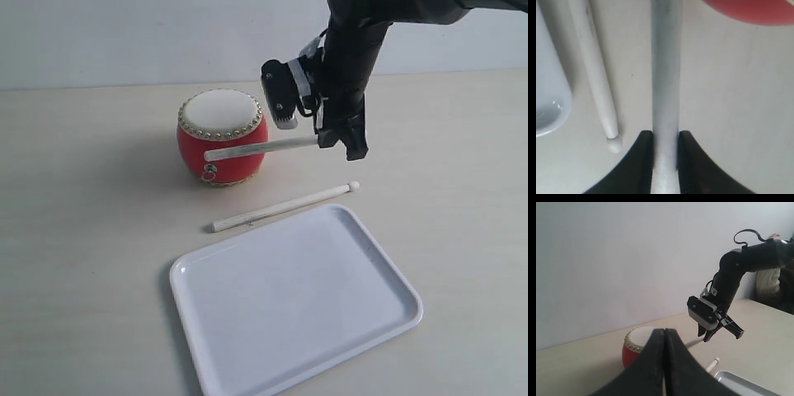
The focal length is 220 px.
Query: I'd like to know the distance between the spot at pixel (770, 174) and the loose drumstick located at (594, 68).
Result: 25.6 centimetres
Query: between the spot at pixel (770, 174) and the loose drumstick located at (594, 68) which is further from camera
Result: the spot at pixel (770, 174)
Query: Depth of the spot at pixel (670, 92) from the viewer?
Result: 11.0 centimetres
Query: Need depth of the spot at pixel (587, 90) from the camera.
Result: 18.4 centimetres
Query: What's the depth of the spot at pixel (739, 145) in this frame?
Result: 25.6 centimetres
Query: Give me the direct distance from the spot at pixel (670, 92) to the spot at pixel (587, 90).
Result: 10.0 centimetres
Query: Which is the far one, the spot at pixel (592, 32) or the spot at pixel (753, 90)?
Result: the spot at pixel (753, 90)
